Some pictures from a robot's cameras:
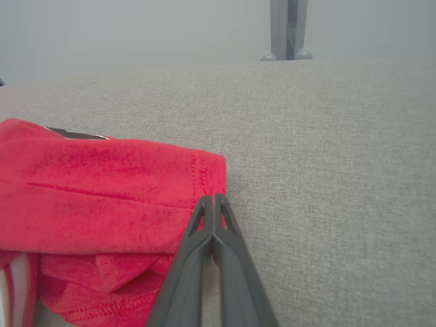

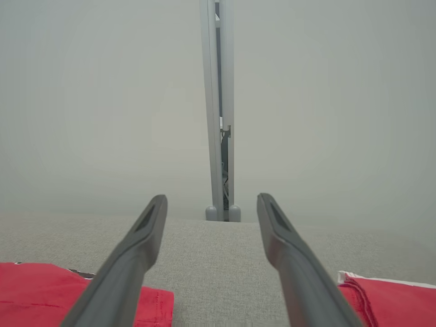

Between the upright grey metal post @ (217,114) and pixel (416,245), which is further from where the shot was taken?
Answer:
Looks like the upright grey metal post @ (217,114).
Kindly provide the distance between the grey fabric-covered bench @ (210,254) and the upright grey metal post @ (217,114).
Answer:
Somewhere around 40.9 cm.
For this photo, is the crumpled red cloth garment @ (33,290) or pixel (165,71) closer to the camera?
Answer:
The crumpled red cloth garment @ (33,290) is closer to the camera.
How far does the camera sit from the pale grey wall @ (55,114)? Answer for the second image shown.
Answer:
Around 68.0 cm.
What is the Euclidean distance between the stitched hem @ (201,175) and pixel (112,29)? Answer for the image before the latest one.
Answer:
They're about 64.0 cm apart.
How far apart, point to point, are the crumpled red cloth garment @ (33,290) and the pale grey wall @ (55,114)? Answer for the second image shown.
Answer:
64.7 cm
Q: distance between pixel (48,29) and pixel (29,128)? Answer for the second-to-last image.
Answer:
72.3 cm
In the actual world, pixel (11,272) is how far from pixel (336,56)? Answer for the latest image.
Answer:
roughly 72.0 cm
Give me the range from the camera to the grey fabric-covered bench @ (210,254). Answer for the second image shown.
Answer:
About 34.1 cm from the camera.
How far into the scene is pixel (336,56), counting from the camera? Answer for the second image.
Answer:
Roughly 55.6 cm.
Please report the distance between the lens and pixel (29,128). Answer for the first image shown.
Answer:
I'd say 11.3 cm.
